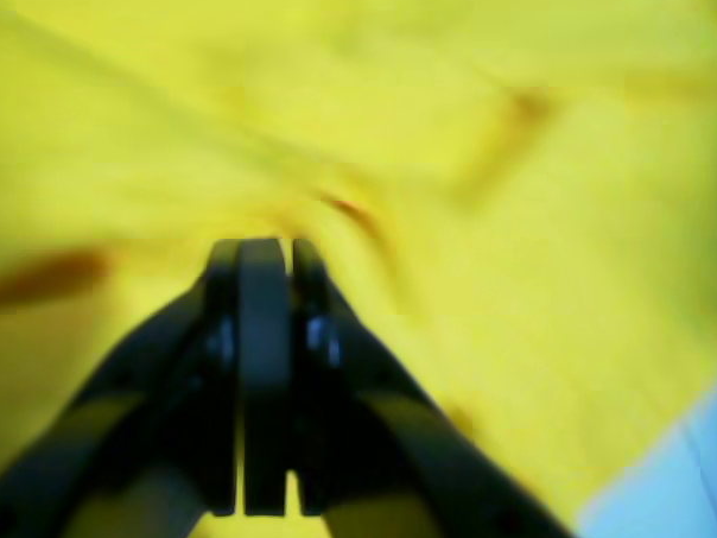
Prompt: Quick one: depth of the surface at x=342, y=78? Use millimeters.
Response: It's about 195mm away.

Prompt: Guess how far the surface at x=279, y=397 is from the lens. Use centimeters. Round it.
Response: 9cm from the camera.

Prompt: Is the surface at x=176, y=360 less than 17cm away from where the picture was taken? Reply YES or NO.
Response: YES

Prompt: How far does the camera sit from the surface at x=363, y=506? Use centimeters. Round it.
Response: 8cm from the camera.

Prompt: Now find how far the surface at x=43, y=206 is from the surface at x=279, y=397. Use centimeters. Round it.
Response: About 10cm.

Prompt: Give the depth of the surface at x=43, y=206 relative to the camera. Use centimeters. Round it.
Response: The depth is 16cm.

